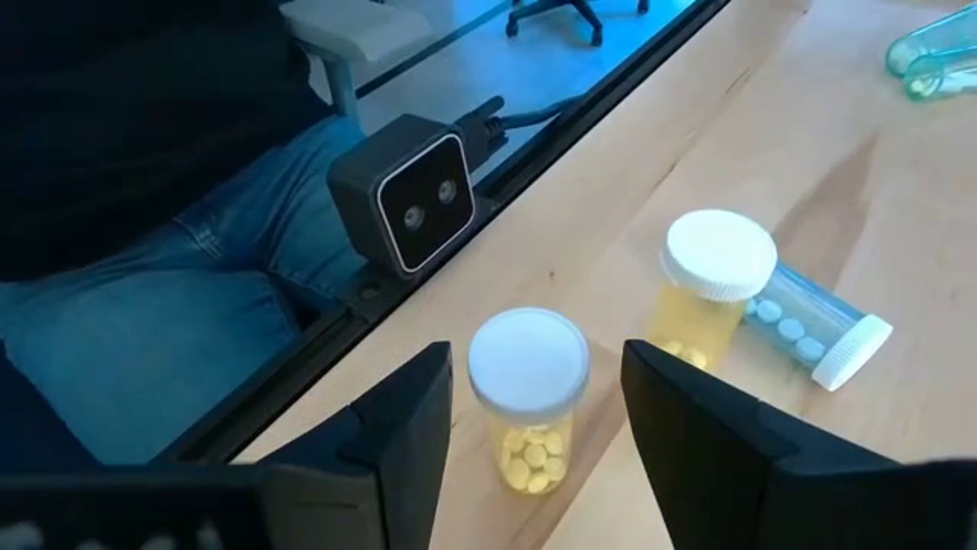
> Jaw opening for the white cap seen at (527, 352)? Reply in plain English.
Maybe 2.6 cm.
